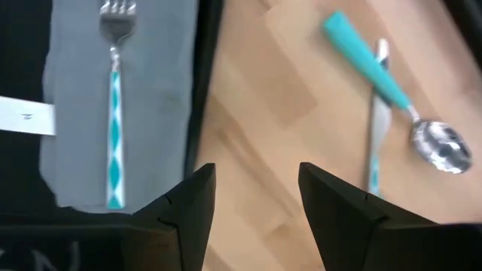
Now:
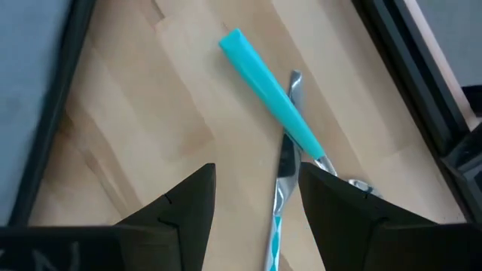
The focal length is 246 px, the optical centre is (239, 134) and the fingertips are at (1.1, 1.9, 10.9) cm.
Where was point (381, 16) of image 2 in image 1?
out of view
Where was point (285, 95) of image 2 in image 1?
[373, 59]
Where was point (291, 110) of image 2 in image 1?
[378, 69]
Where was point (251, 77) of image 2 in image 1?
[350, 48]
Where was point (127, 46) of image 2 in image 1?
[242, 38]
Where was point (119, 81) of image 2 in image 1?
[240, 69]
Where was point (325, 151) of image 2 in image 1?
[410, 101]
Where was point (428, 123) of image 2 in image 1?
out of view
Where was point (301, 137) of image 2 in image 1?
[391, 91]
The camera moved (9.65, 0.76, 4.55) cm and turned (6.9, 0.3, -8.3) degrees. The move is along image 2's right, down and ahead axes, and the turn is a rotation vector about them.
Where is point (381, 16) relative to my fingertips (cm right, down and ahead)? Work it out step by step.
Match in image 1: out of view, so can't triangulate
Estimated depth ~ 17.9 cm
Right of the camera ~ 10.5 cm
Down from the camera ~ -8.7 cm
Offset = (right, down, depth) - fingertips = (10.5, -8.7, 17.9) - (1.1, 1.9, 10.9) = (9.4, -10.6, 7.0) cm
Between the fingers? no
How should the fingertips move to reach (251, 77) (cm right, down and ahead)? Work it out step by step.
Match in image 1: (350, 48)
Lens distortion: small
With the camera's turn undone = (350, 48) rotated by (-6.9, -0.3, 8.3) degrees = (354, 96)
Shift in x = 354 - 251 = 103 px
Pixels from centre = 354 - 239 = 115 px
Depth = (focal length * move right - pixels from centre * move ahead) / shift = (246 * 9.65 - 115 * 4.55) / 103 = (2373.9 - 523.25) / 103 = 1850.65 / 103 = 18.0 cm
Right of the camera = (x - centre x) * depth / focal length = (251 - 239) * 18.0 / 246 = 0.9 cm
Down from the camera = (y - centre y) * depth / focal length = (77 - 134) * 18.0 / 246 = -4.2 cm
Offset = (right, down, depth) - fingertips = (0.9, -4.2, 18.0) - (1.1, 1.9, 10.9) = (-0.2, -6.1, 7.1) cm
Between the fingers? no
